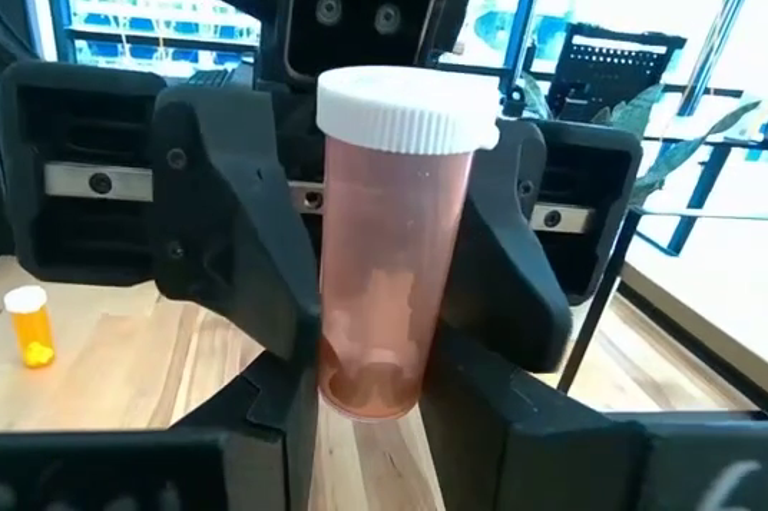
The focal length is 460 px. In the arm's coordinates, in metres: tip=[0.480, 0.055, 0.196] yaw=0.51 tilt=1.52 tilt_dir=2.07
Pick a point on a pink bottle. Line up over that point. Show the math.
Pink bottle: pixel (406, 118)
Going straight down, the gripper lands: below the image
Error right in the image: about -0.004 m
Error up in the image: about -0.021 m, ignoring height (the point only appears above the landing spot because of the viewpoint)
Image right, in the arm's axes = (cos(yaw), sin(yaw)) = (cos(0.51), sin(0.51)) = (0.873, 0.488)
Image up, in the arm's axes = (-sin(yaw), cos(yaw)) = (-0.488, 0.873)
Move = error right * image right + error up * image up = -0.004 * (0.873, 0.488) + (-0.021) * (-0.488, 0.873) = (0.007, -0.020) m
Target = tip + move = (0.480, 0.055) + (0.007, -0.020) = (0.487, 0.035) m
Length of the move = sqrt(0.007^2 + (-0.020)^2) = 0.021 m
Lined up before moving (within 0.02 m)? 0.021 >= 0.02, so no
